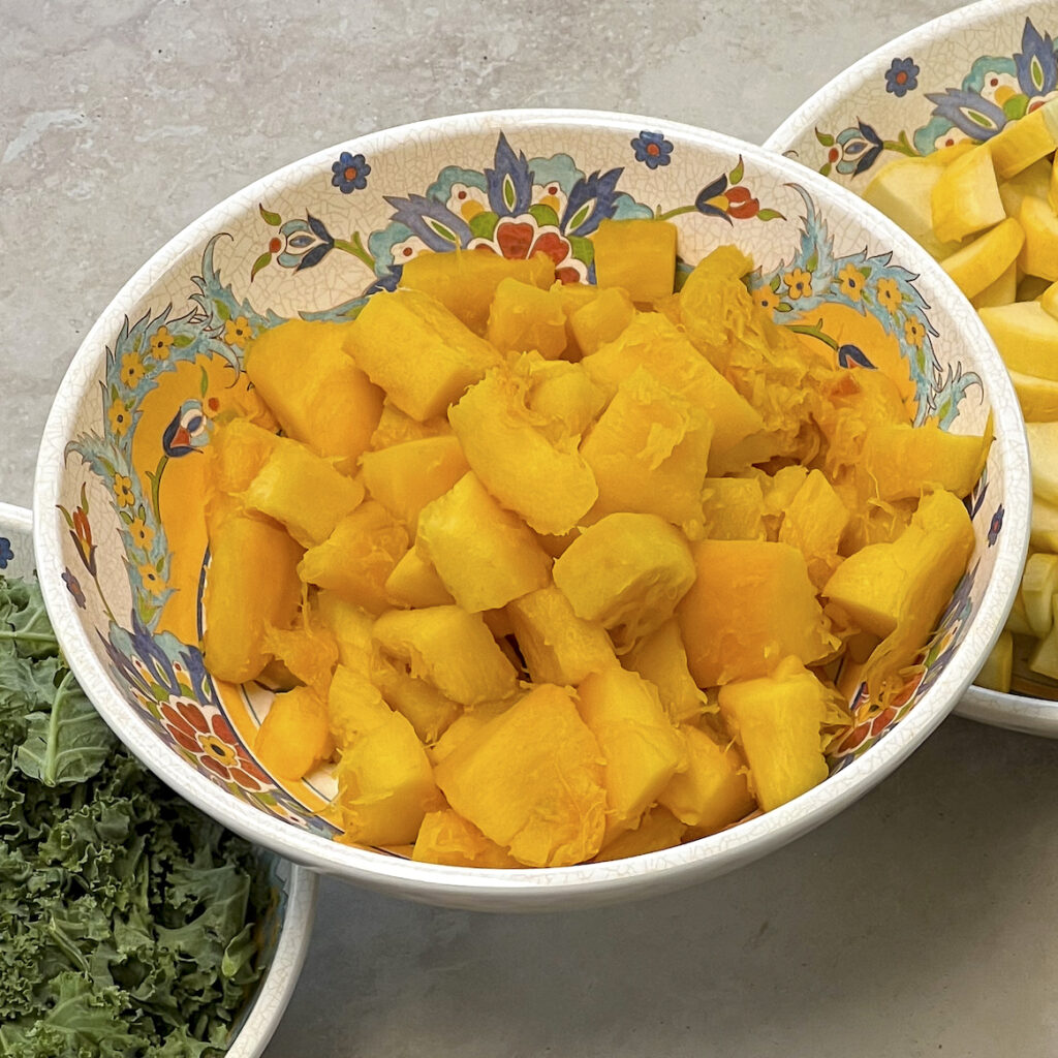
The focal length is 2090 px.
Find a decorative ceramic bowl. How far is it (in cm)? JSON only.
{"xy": [332, 274], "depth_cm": 55.8}
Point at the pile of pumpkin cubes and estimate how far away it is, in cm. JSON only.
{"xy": [569, 554], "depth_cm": 47.0}
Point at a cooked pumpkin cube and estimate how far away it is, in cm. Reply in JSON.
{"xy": [907, 579], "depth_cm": 48.3}
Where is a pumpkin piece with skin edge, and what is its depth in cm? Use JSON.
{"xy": [537, 787], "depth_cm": 46.5}
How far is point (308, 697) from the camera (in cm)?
51.2
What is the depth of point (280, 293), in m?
0.555
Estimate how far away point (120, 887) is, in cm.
53.0
